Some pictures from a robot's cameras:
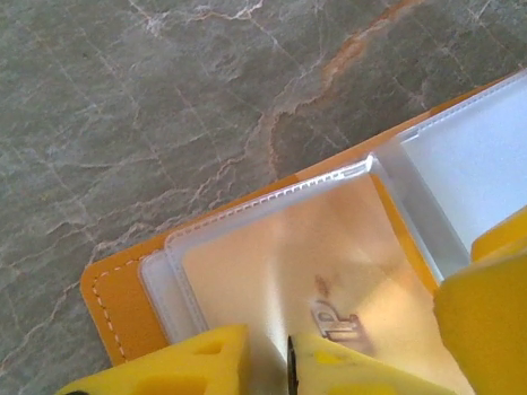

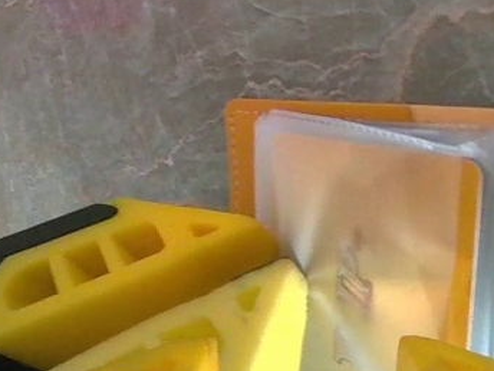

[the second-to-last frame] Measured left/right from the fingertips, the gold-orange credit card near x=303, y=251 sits 0.008m right.
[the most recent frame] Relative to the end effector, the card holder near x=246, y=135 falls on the left.
